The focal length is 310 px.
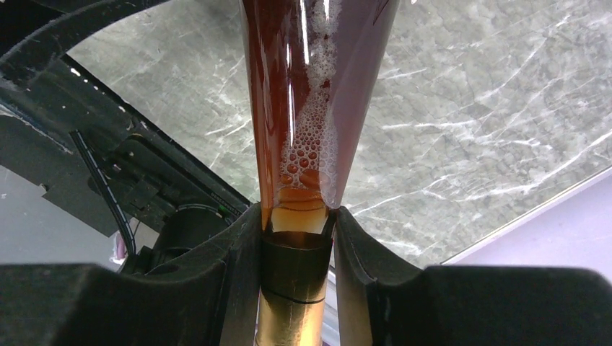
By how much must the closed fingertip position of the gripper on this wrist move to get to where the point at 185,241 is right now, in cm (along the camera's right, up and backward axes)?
(-9.1, -3.6, -9.2)

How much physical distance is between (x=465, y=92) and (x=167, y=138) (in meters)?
0.252

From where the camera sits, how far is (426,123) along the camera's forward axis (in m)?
0.272

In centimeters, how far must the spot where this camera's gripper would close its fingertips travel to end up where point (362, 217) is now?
18.4

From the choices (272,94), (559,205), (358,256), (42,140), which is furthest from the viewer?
(559,205)

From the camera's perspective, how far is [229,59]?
0.233m

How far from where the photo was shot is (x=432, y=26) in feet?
0.759

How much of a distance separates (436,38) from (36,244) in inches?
16.14

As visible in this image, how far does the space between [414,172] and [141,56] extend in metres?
0.249

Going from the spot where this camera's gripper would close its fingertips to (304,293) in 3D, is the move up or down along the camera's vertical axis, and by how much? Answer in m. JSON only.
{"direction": "down", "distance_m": 0.031}

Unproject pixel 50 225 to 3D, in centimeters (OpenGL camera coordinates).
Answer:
(-24.9, -5.1, -29.4)

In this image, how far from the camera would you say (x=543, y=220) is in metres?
0.343

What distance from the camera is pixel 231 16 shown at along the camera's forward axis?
0.218 m

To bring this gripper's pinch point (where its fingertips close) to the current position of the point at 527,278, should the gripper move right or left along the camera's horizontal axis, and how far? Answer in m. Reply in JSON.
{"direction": "right", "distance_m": 0.029}

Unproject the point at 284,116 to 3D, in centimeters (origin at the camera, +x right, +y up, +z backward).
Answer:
(-0.9, 1.9, -10.9)

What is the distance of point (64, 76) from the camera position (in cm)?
23.0

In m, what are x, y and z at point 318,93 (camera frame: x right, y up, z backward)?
(0.002, 0.026, -0.105)

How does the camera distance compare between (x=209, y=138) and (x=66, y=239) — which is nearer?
(x=209, y=138)

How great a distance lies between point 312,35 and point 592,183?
0.373 metres

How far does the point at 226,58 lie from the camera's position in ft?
0.764

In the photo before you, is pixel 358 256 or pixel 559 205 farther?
pixel 559 205

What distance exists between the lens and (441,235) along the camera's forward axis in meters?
0.344

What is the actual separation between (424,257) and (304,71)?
1.052 feet

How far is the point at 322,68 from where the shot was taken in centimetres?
10.1

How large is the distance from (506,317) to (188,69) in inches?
9.84

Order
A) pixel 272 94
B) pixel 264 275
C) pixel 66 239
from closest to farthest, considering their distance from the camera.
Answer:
pixel 272 94
pixel 264 275
pixel 66 239

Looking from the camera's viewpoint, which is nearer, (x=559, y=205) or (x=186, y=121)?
(x=186, y=121)
